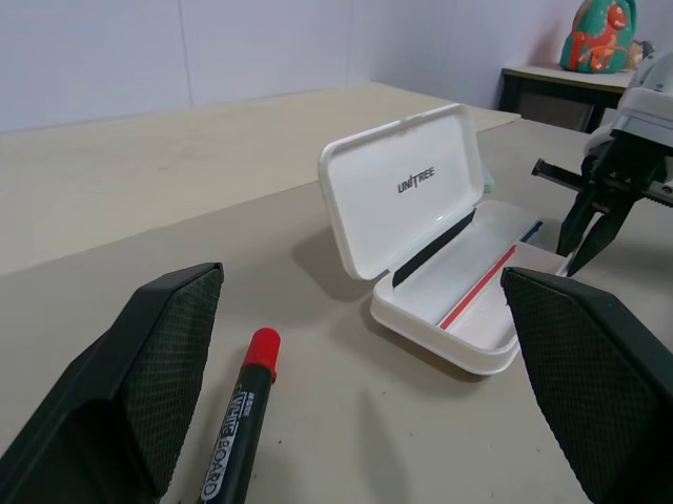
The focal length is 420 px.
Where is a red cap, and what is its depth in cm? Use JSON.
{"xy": [263, 351], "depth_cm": 22.0}
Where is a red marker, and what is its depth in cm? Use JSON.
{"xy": [227, 478], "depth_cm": 15.7}
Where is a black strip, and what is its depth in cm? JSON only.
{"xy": [422, 257], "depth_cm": 30.3}
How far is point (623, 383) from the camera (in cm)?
6.2
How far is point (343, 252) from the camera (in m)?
0.252
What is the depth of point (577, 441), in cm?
7.3
